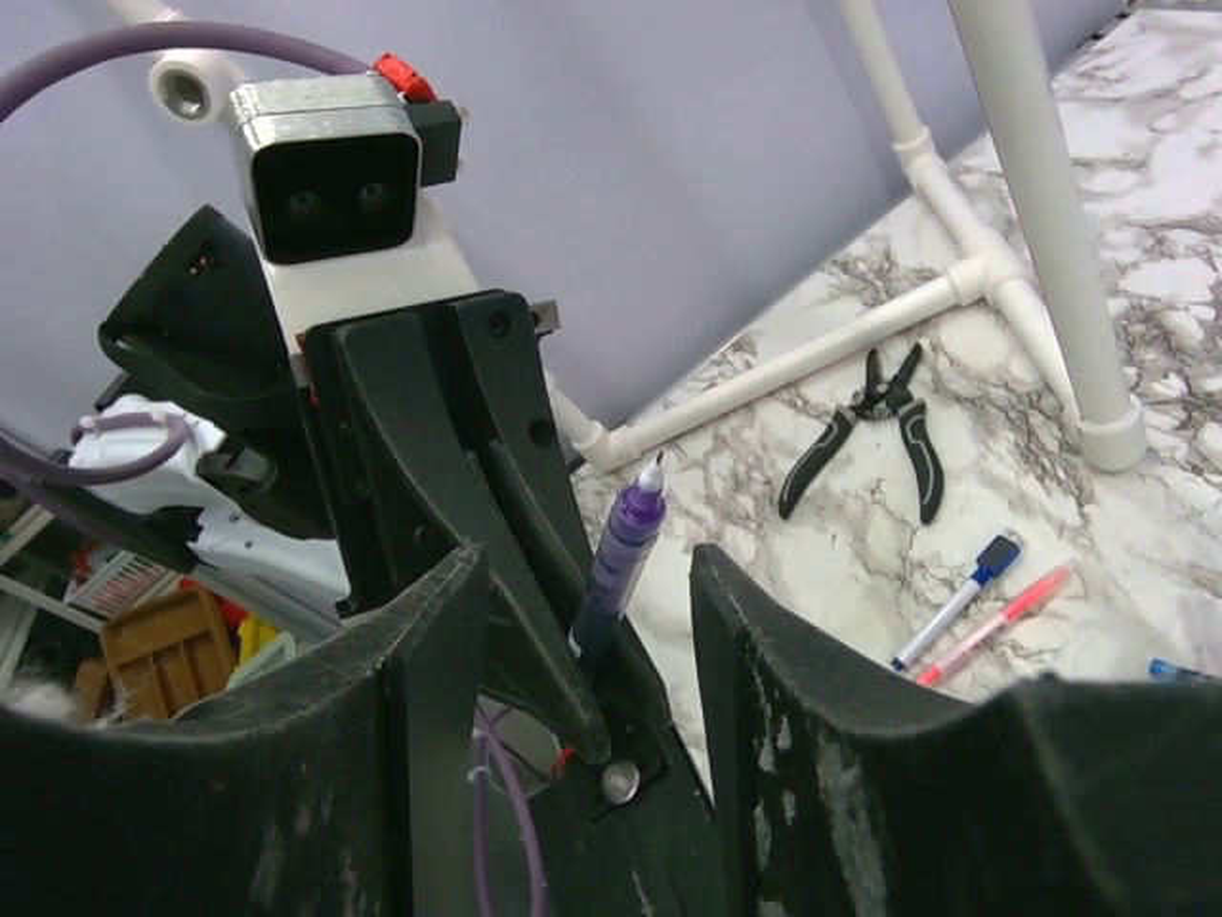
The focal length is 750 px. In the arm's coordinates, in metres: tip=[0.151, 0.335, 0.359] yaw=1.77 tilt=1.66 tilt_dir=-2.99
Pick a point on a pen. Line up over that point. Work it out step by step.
Pen: pixel (1045, 587)
Where the gripper would land: (597, 571)
Offset right in the picture ≈ 0.087 m
Offset up in the picture ≈ 0.164 m (measured parallel to the ground, though from here the point appears below the landing spot)
Picture right, in the arm's axes = (cos(yaw), sin(yaw)) = (cos(1.77), sin(1.77)) = (-0.198, 0.980)
Picture up, in the arm's axes = (-sin(yaw), cos(yaw)) = (-0.980, -0.198)
Move = offset right × picture right + offset up × picture up = 0.087 × (-0.198, 0.980) + 0.164 × (-0.980, -0.198) = (-0.178, 0.053) m
Target = tip + move = (0.151, 0.335) + (-0.178, 0.053) = (-0.027, 0.388) m
Distance to move = √((-0.178)² + 0.053²) = 0.186 m
Lined up to begin with (within 0.02 m)? 0.186 ≥ 0.02, so no
